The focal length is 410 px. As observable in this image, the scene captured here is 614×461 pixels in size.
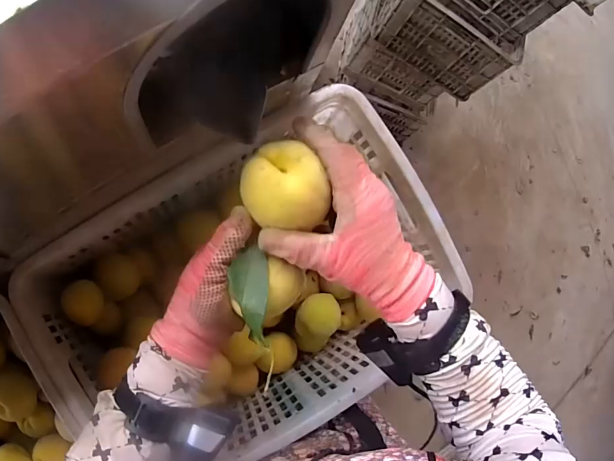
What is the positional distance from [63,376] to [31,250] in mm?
163

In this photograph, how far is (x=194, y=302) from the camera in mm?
313

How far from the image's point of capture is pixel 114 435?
0.281 m

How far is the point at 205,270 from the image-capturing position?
1.023 ft

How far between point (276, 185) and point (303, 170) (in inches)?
0.90

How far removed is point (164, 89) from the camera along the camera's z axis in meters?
0.353

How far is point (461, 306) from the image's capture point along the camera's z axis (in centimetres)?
34.7

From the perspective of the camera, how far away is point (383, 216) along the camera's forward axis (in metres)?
0.309

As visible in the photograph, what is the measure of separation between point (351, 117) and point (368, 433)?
16.55 inches

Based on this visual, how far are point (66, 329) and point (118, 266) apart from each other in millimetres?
136

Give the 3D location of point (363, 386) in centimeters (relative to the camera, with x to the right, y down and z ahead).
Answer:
(7.8, 19.2, 48.7)

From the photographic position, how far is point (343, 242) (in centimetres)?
30.7

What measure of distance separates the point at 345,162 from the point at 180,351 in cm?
20.0

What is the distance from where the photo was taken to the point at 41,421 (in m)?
0.450

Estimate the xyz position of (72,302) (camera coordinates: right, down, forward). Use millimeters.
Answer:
(-331, 104, 508)

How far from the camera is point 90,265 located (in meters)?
0.558

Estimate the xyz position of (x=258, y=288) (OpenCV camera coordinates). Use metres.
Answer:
(-0.037, 0.044, 0.311)
